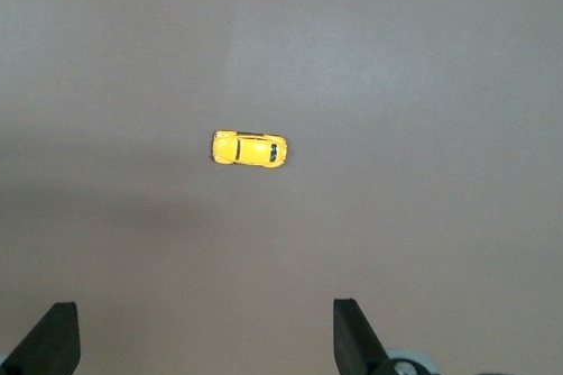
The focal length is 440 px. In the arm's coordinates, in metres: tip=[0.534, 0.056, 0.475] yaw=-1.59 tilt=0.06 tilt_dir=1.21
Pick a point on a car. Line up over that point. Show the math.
Car: pixel (249, 149)
Where the gripper would land: (242, 161)
Offset right in the image ≈ 0.010 m
Offset up in the image ≈ 0.016 m
Image right, in the arm's axes = (cos(yaw), sin(yaw)) = (cos(-1.59), sin(-1.59)) = (-0.019, -1.000)
Image up, in the arm's axes = (-sin(yaw), cos(yaw)) = (1.000, -0.019)
Move = offset right * image right + offset up * image up = 0.010 * (-0.019, -1.000) + 0.016 * (1.000, -0.019) = (0.016, -0.010) m
Goal = tip + move = (0.534, 0.056) + (0.016, -0.010) = (0.550, 0.046) m
Distance to move = sqrt(0.016^2 + (-0.010)^2) = 0.019 m
Lined up before moving (within 0.02 m)? 0.019 < 0.02, so yes
